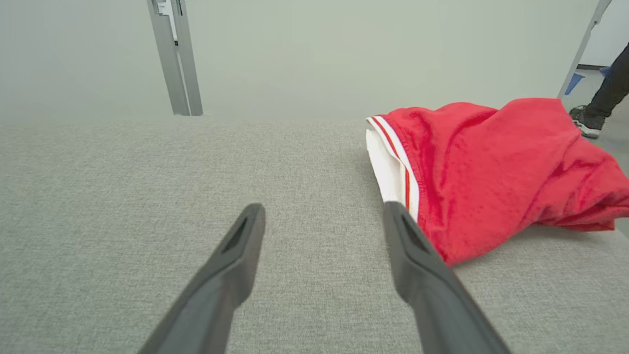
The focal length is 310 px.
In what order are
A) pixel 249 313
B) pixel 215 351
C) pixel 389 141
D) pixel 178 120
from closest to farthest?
pixel 215 351 → pixel 249 313 → pixel 389 141 → pixel 178 120

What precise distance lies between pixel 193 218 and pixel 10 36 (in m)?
0.815

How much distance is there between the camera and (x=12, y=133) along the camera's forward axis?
386mm

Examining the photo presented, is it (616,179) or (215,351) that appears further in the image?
(616,179)

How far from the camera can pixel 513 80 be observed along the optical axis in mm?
809

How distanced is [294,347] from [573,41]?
0.977 metres

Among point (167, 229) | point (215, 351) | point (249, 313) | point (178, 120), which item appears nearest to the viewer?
point (215, 351)

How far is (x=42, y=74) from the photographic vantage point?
732 mm

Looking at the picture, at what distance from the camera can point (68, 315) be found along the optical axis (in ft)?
0.608

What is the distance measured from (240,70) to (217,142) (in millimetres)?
444

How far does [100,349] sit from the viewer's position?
171 mm

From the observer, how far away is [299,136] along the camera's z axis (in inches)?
15.92

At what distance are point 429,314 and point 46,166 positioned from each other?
0.393m

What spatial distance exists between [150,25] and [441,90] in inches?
28.15

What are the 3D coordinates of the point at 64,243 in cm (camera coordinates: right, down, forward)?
(-19.1, 5.1, 22.9)

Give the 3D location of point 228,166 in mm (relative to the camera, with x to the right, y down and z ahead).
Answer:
(-90, -10, 328)

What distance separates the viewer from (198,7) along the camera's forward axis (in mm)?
684

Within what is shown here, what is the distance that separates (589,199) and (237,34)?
2.314ft

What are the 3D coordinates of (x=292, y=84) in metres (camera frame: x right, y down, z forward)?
(-0.053, -0.229, 0.784)

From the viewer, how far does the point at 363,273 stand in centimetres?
22.4

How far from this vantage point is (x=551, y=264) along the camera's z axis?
24.5 centimetres

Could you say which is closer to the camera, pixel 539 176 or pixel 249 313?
pixel 249 313

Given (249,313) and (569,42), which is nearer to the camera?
(249,313)
